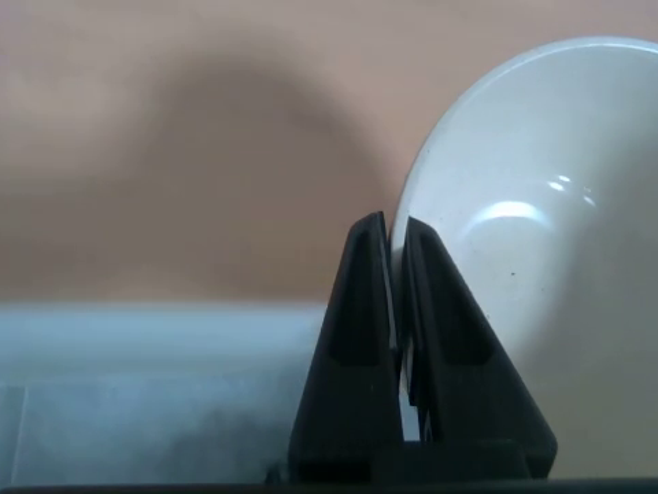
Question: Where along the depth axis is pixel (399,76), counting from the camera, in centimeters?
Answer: 29.6 centimeters

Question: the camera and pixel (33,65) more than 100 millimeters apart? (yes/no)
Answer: yes

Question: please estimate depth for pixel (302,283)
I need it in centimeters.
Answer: 23.3 centimeters

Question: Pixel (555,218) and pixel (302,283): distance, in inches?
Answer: 5.0 inches

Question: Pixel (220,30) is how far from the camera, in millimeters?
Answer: 262 millimeters

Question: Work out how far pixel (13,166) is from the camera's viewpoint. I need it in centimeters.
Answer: 21.4 centimeters

